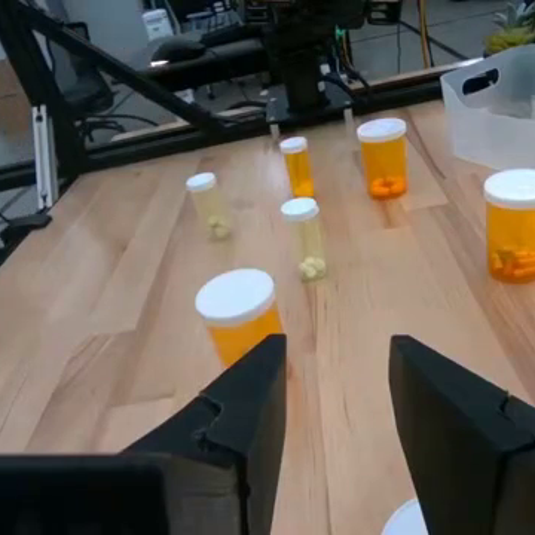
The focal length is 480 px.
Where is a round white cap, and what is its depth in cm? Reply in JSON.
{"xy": [379, 131], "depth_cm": 43.9}
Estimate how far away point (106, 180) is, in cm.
67.9
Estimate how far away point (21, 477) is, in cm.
3.4
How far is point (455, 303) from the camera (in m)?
0.324
